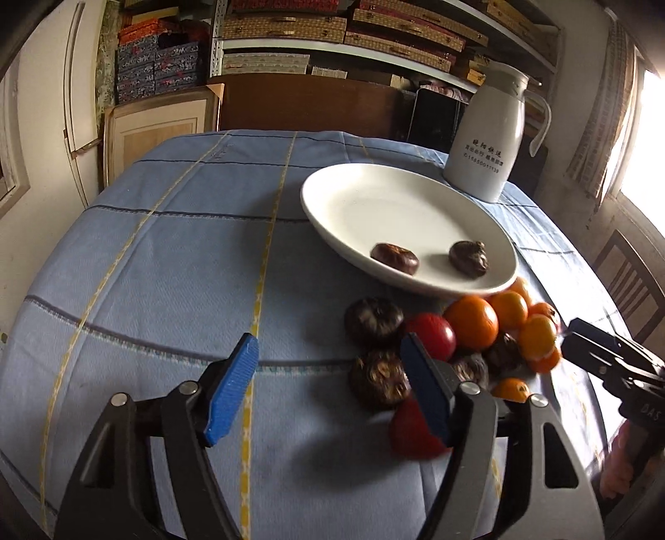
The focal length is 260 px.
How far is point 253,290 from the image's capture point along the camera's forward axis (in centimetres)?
19.8

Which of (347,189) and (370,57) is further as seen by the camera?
(370,57)

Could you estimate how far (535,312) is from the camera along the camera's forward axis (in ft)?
0.62

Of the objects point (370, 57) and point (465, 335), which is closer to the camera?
point (465, 335)

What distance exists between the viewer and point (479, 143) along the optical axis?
14.82 inches

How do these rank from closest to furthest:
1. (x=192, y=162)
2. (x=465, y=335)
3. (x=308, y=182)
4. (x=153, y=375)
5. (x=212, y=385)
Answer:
(x=212, y=385), (x=153, y=375), (x=465, y=335), (x=308, y=182), (x=192, y=162)

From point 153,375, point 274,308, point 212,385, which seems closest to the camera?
point 212,385

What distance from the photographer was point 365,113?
100.5cm

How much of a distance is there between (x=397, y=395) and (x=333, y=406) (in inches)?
1.55

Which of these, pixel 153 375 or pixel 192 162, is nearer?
pixel 153 375

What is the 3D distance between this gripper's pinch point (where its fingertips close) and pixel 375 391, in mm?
43

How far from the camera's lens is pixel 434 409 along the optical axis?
7.3 cm

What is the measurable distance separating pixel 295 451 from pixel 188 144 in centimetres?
55.9

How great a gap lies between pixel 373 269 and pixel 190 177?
30.6 cm

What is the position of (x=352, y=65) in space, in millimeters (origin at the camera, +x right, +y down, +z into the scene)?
(112, -990, 918)

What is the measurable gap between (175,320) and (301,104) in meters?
1.11

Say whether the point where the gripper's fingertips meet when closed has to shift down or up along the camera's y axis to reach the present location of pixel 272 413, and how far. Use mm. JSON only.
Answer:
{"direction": "down", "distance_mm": 48}

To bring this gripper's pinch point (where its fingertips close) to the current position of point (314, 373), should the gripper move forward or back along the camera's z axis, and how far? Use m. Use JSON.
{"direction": "forward", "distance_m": 0.026}

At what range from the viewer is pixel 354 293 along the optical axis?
21.1 cm

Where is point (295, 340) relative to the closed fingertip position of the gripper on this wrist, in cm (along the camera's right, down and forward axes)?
(-2.3, 1.2, 4.2)

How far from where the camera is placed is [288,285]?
207mm

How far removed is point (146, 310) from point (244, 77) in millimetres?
1141

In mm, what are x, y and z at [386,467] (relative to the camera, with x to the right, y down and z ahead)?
(34, 113, 115)

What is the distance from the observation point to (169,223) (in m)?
0.24

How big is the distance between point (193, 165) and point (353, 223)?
29.0cm

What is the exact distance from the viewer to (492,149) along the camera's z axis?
0.37 metres

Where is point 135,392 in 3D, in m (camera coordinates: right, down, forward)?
(-0.127, 0.078, 0.118)
